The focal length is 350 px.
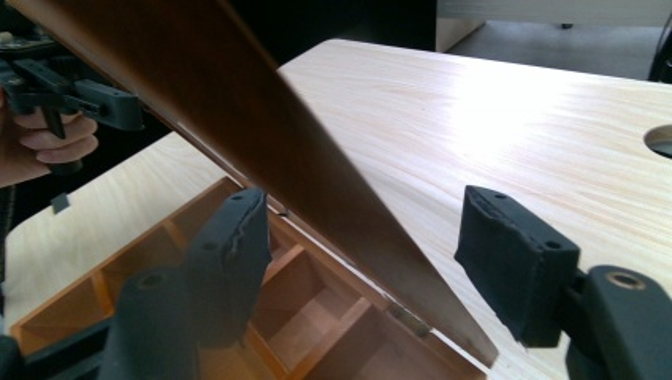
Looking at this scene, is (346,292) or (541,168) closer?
(346,292)

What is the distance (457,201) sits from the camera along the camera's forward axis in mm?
294

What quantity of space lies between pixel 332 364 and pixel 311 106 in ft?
1.219

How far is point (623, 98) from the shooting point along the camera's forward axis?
332 mm

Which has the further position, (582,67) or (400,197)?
(582,67)

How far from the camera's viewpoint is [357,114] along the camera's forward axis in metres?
0.440

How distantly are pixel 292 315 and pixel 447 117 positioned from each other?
268 mm

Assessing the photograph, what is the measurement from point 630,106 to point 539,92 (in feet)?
0.264

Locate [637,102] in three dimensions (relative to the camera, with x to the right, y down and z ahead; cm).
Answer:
(28.7, -8.3, 32.4)

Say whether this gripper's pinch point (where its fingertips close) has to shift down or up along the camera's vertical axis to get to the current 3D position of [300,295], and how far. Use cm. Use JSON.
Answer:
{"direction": "down", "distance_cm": 7.0}

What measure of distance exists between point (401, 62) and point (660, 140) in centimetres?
32.3

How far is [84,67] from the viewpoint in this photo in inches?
10.16

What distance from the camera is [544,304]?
69 mm

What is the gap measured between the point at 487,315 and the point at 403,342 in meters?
0.065

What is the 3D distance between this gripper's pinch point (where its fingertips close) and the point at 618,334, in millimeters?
72

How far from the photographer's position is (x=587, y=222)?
249 millimetres

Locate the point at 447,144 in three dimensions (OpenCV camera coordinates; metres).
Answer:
(0.115, -0.046, 0.352)

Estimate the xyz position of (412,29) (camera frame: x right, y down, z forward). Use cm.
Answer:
(29.2, -60.6, 129.6)

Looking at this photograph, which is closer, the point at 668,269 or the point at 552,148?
the point at 668,269

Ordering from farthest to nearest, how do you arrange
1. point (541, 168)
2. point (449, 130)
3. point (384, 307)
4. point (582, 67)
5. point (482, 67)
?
point (582, 67), point (482, 67), point (449, 130), point (541, 168), point (384, 307)

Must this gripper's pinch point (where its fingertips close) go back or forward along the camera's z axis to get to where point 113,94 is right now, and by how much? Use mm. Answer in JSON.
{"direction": "forward", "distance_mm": 89}

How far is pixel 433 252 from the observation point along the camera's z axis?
0.265m

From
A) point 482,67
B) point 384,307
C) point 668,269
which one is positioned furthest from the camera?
point 482,67

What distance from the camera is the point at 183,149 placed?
1.639 feet

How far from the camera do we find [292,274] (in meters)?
0.235

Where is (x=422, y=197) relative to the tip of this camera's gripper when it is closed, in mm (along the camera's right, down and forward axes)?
(69, 0, 197)

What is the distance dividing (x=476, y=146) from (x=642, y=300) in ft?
0.990
